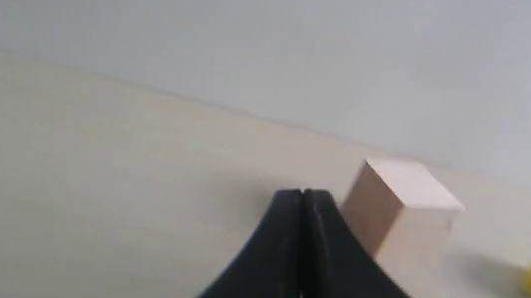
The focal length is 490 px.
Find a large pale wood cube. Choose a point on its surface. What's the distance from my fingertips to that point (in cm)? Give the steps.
Where the fingertips would meet: at (308, 225), depth ≈ 12.0 cm
Large pale wood cube: at (397, 209), depth ≈ 46.6 cm
Ahead = object depth − fingertip depth = 46.6 − 12.0 = 34.6 cm
Right of the fingertips ≈ 8.9 cm
Down from the fingertips ≈ 7.7 cm
Total distance = √(ahead² + right² + down²) = √(34.6² + 8.9² + 7.7²) = 36.5 cm
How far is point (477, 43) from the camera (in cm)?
69.1
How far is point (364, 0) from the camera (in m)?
0.64
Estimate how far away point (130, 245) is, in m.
0.40
